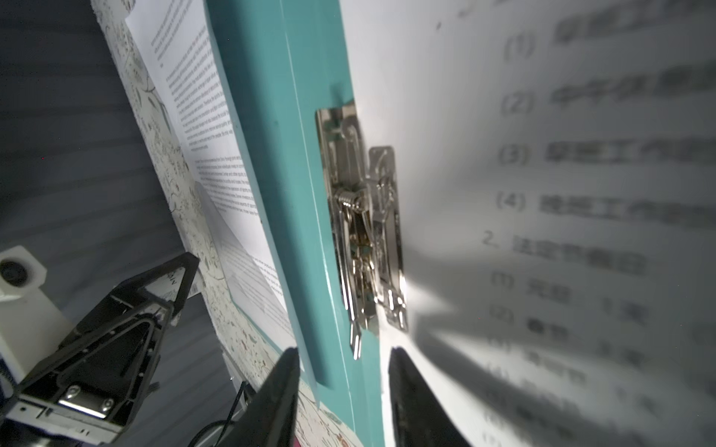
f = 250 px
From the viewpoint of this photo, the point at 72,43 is 42.5 centimeters away.
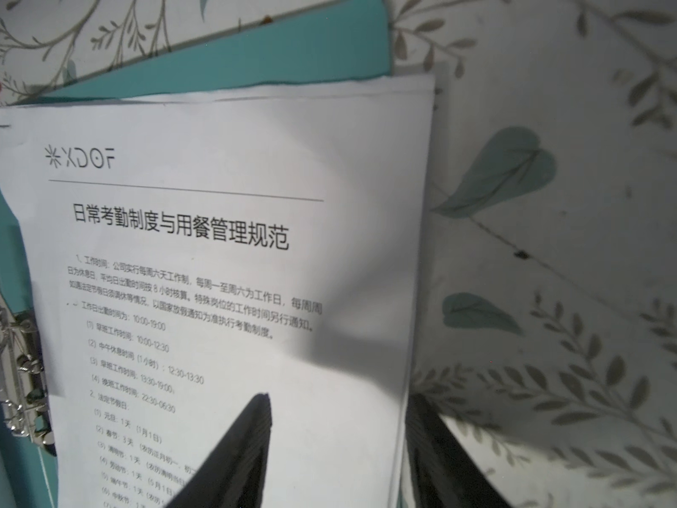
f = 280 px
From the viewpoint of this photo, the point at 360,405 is 10.7 centimeters away.
